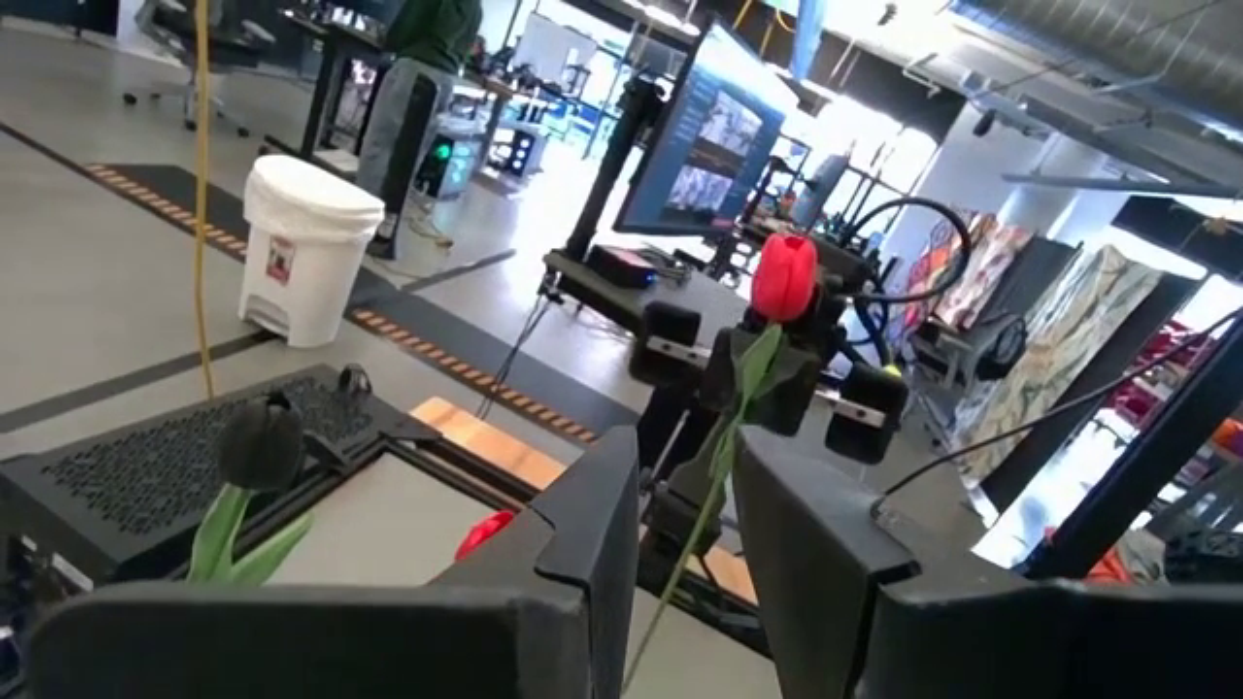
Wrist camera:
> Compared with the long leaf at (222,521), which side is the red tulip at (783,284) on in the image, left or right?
Right
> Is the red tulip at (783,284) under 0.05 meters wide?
Yep
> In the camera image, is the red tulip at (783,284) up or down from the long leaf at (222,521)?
Up
